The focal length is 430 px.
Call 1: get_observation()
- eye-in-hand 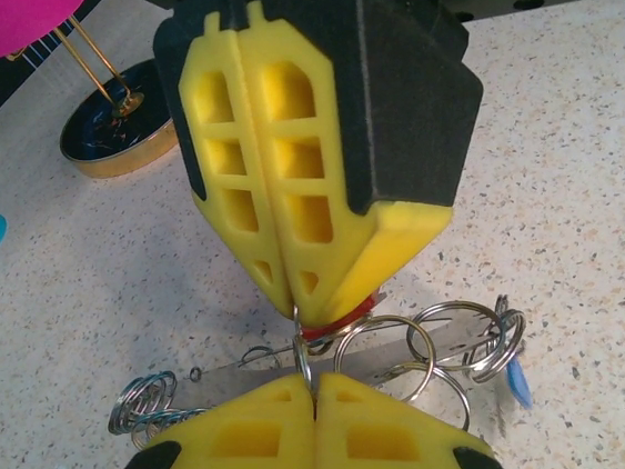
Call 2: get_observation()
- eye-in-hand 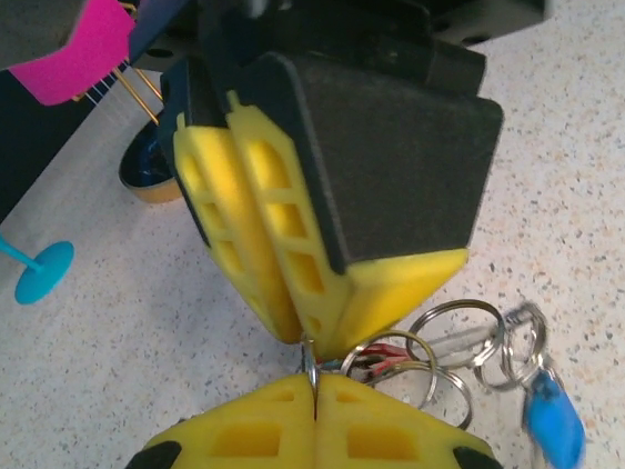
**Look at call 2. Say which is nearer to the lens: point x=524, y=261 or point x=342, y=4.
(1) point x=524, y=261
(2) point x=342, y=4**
(2)

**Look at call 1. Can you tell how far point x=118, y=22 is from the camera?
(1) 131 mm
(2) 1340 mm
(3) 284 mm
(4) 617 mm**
(4)

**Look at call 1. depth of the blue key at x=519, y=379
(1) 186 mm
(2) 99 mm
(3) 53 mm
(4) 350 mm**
(1)

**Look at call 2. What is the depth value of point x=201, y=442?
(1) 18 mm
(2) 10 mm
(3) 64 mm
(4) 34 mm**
(3)

